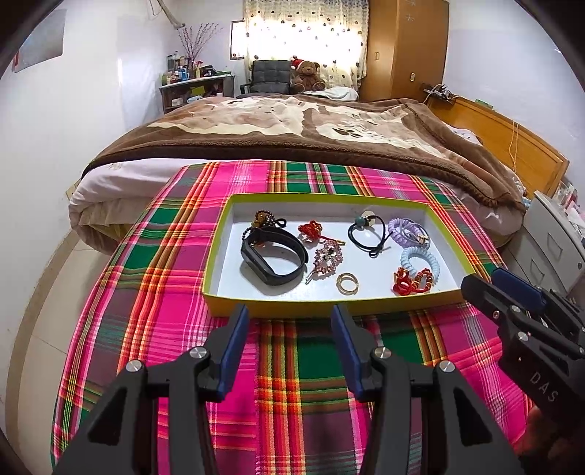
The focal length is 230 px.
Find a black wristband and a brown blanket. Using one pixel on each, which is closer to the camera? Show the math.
Black wristband: at (259, 235), depth ≈ 23.0 cm
Brown blanket: at (395, 134), depth ≈ 97.3 cm
Comparison: 23.0 < 97.3
Closer: black wristband
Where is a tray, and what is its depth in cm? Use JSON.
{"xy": [230, 282], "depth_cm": 21.0}
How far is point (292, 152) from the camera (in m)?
0.513
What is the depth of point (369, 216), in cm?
27.2
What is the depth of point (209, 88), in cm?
184.3
